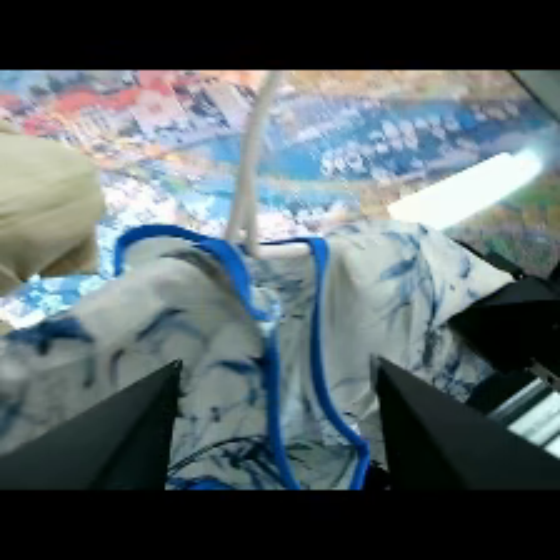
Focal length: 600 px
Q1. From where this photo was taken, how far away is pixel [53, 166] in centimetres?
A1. ~61.6 cm.

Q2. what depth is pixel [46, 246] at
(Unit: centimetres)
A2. ~61.5 cm.

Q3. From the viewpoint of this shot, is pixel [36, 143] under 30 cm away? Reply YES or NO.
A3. NO.

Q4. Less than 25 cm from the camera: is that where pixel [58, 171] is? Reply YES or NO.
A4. NO.

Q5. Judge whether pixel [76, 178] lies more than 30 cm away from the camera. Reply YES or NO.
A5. YES.

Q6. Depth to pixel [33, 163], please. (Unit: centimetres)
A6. ~60.9 cm.

